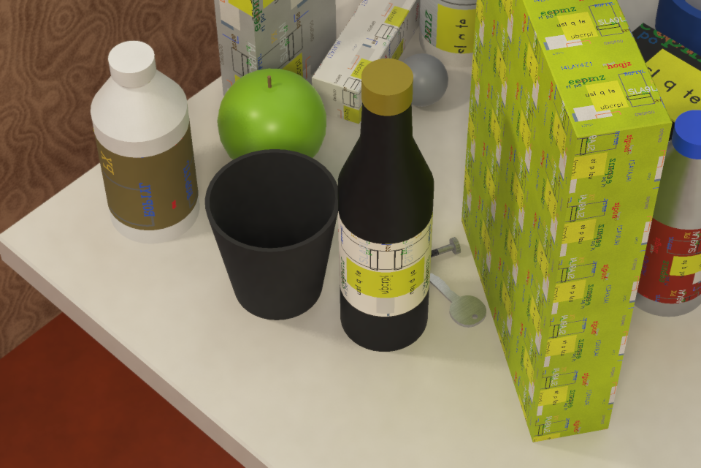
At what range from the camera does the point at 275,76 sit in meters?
1.167

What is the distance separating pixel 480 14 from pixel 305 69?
0.910ft

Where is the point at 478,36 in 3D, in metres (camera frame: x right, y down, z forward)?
(0.080, -0.123, 1.020)

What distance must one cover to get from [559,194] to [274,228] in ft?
1.000

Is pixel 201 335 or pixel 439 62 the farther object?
pixel 439 62

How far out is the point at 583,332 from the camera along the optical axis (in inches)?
38.14

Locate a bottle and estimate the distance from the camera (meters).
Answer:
(385,218), 0.994 meters

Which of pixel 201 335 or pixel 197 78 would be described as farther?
pixel 197 78

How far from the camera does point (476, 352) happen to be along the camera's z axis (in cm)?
110.0

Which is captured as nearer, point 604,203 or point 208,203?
point 604,203

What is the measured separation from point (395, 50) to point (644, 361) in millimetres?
325

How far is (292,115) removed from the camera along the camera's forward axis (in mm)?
1152

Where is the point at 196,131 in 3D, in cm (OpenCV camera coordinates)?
(-11.6, -7.7, 123.1)

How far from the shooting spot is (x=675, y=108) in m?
1.114

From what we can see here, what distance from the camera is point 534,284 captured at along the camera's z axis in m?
0.979

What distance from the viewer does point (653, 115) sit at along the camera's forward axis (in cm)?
84.0

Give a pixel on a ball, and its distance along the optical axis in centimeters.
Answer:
(427, 79), 121.6 centimeters

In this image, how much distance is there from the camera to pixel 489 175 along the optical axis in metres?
1.054

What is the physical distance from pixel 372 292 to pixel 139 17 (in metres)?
0.785
